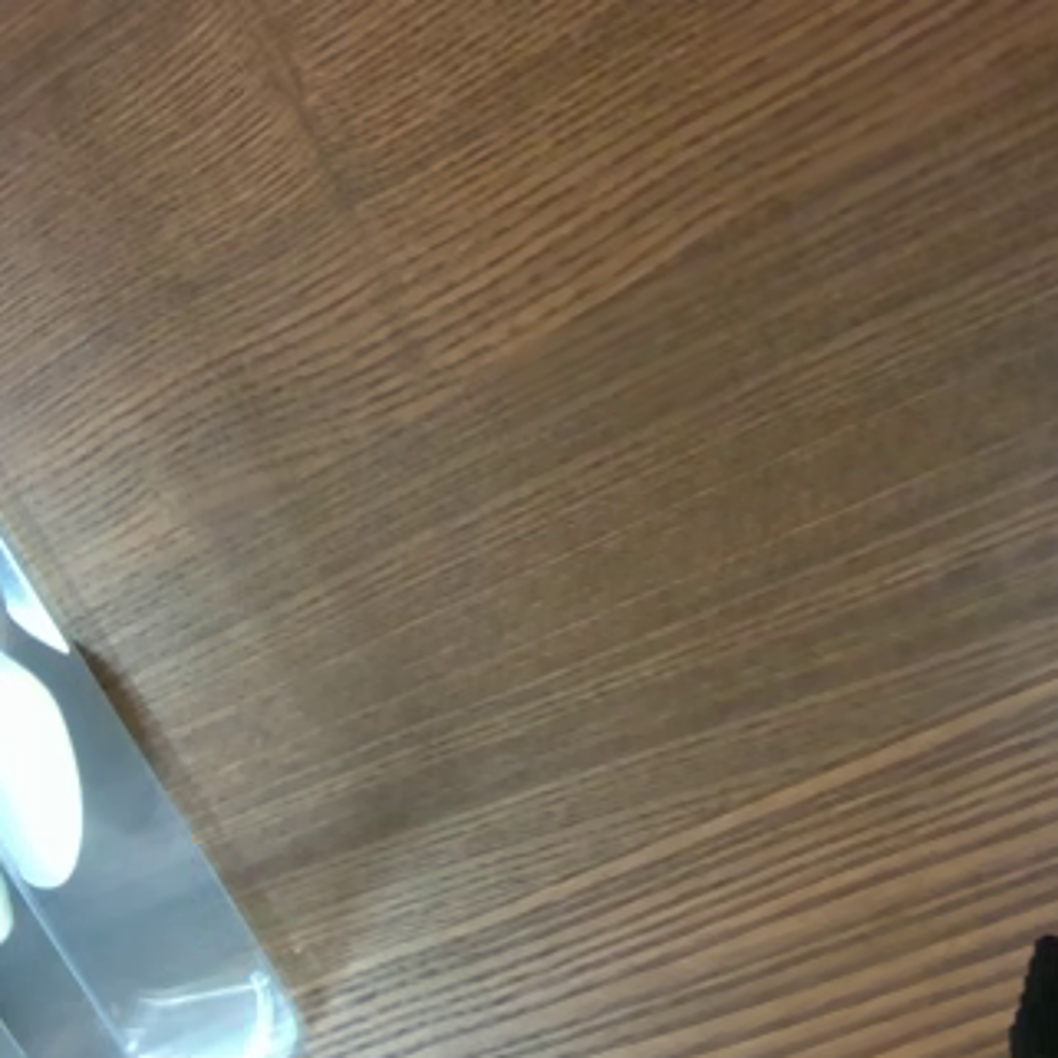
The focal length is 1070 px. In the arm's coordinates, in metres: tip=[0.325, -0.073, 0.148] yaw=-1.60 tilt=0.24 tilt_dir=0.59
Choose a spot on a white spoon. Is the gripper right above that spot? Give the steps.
White spoon: pixel (4, 730)
Spot straight below the gripper: (599, 581)
Gap right in the image ≈ -0.154 m
Gap up in the image ≈ -0.046 m
Image right, in the arm's axes = (cos(yaw), sin(yaw)) = (cos(-1.60), sin(-1.60)) = (-0.029, -1.000)
Image up, in the arm's axes = (-sin(yaw), cos(yaw)) = (1.000, -0.029)
Move = gap right × image right + gap up × image up = -0.154 × (-0.029, -1.000) + (-0.046) × (1.000, -0.029) = (-0.042, 0.155) m
Goal = tip + move = (0.325, -0.073) + (-0.042, 0.155) = (0.283, 0.082) m
Length of the move = √((-0.042)² + 0.155²) = 0.161 m
Lined up (within 0.02 m)? 0.161 ≥ 0.02, so no
